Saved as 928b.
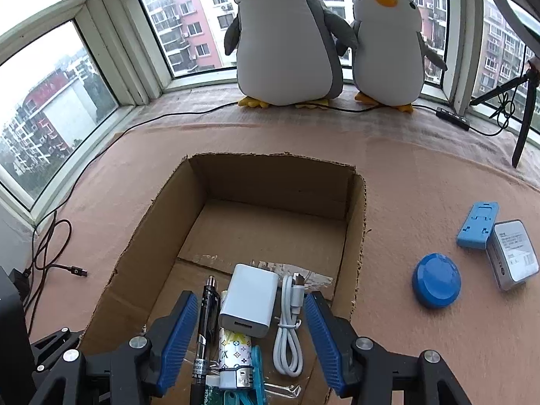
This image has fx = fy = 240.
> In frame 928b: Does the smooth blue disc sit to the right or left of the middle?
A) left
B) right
B
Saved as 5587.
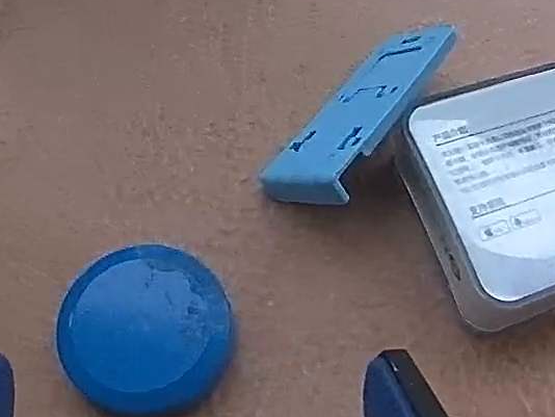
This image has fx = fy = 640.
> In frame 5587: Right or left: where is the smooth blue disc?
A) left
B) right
A
